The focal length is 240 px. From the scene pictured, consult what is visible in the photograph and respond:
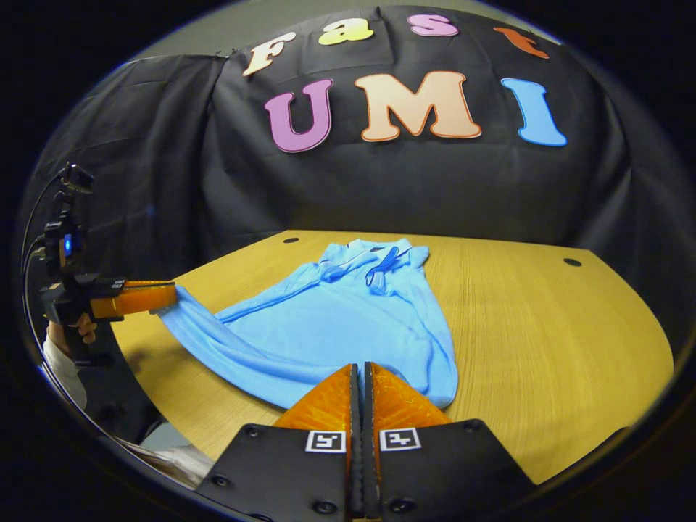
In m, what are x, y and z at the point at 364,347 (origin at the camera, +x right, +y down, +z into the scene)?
(0.018, 0.115, 0.253)

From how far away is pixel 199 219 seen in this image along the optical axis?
906 millimetres

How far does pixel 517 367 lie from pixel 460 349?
0.249ft

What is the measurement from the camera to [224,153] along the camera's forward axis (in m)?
0.823

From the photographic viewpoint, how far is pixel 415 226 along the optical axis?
0.688 meters

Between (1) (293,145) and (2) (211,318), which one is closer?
(2) (211,318)

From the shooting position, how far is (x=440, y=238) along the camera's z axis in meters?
0.641

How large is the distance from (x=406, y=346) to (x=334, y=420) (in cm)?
19.1

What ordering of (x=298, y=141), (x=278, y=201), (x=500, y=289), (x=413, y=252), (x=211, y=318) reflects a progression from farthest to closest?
(x=278, y=201)
(x=298, y=141)
(x=413, y=252)
(x=500, y=289)
(x=211, y=318)

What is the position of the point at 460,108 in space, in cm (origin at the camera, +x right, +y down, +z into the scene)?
(32.6, -52.5, 48.2)

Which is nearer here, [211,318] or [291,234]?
[211,318]

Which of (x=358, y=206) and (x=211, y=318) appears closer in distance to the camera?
(x=211, y=318)

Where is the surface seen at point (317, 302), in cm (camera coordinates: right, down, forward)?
(-4.7, 7.4, 35.5)

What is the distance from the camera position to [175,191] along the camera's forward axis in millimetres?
751

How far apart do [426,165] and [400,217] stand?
0.201 m

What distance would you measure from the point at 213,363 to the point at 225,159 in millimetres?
990

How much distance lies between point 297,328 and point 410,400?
9.15 inches

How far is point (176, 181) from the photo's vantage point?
74.7 cm

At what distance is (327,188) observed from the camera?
2.417 feet

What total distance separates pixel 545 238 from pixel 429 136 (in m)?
0.500

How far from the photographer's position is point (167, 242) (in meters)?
0.751

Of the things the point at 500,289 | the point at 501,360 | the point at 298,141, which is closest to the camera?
the point at 501,360

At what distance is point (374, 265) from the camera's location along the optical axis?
45.2cm
